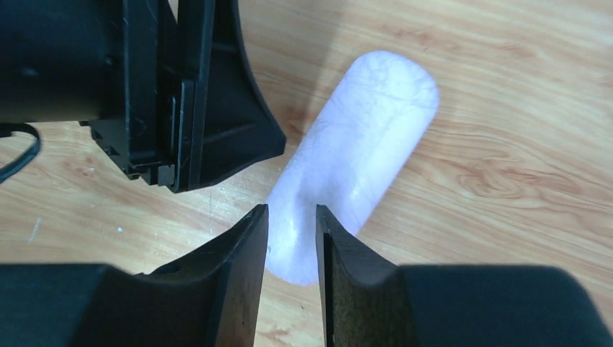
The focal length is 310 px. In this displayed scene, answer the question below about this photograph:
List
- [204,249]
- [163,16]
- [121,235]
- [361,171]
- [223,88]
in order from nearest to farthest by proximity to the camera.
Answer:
[204,249] < [163,16] < [223,88] < [361,171] < [121,235]

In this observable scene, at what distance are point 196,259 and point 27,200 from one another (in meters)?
0.248

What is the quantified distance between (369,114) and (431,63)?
0.073 metres

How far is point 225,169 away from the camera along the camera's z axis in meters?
0.157

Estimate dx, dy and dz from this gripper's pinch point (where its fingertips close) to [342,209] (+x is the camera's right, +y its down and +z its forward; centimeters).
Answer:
(2.9, 0.3, 3.5)

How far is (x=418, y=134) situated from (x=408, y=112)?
0.016 m

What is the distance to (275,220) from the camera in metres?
0.190

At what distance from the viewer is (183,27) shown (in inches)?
4.59

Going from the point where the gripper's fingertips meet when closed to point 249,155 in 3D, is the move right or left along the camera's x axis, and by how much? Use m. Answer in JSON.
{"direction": "left", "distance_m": 0.024}

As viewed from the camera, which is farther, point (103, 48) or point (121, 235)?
point (121, 235)

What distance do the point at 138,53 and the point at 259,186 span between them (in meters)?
0.137

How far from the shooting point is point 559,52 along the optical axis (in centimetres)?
20.7

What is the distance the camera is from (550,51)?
208 millimetres

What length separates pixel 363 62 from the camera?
188 millimetres

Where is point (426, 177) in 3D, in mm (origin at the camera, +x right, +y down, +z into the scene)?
(87, 4, 219)

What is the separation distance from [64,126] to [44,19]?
184 millimetres

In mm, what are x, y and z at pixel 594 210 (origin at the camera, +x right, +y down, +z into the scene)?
(199, 26, 211)

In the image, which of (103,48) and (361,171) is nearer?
(103,48)

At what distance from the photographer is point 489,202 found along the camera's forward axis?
0.709 feet

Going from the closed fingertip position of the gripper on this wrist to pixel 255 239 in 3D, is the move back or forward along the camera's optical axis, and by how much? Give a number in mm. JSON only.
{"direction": "back", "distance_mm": 42}

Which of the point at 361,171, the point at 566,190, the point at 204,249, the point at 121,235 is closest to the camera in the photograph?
the point at 204,249

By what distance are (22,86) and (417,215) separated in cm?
21.6

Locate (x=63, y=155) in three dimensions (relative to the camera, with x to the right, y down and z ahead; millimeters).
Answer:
(-186, -12, 239)

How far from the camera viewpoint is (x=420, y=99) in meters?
0.179

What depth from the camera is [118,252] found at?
239 mm

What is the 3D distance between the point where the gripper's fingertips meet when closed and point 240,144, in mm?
47

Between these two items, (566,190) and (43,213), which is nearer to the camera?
(566,190)
